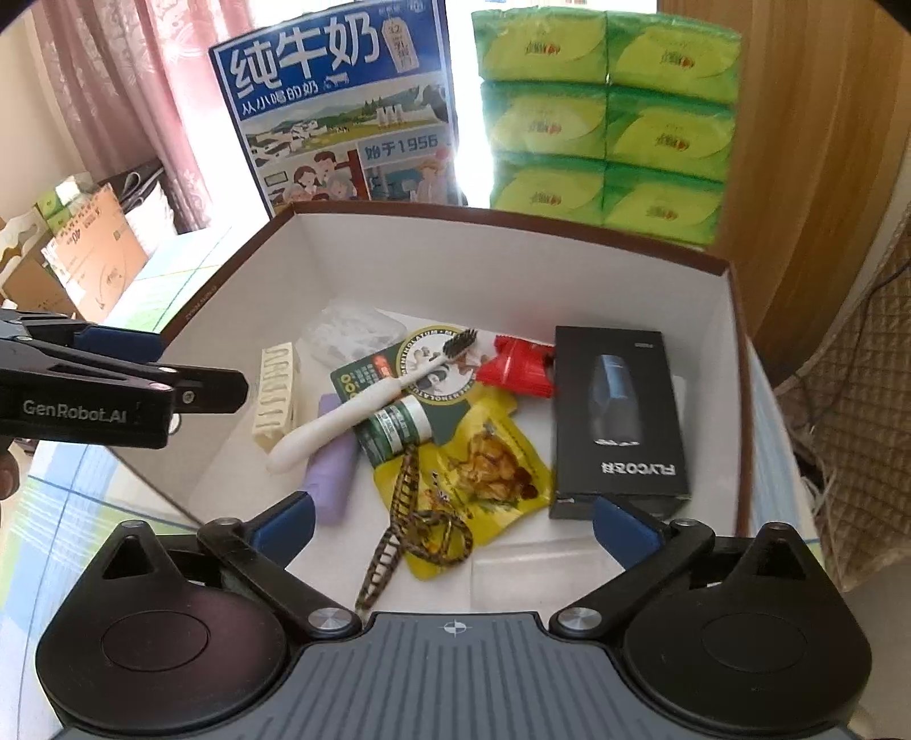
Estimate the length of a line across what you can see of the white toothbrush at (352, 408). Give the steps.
Physical span ≈ 17.7 cm
Opposite edges: (266, 466), (472, 329)
Apparent span = √((472 - 266)² + (466 - 329)²) = 247 px
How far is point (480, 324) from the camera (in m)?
0.356
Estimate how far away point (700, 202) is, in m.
0.365
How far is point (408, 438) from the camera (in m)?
0.276
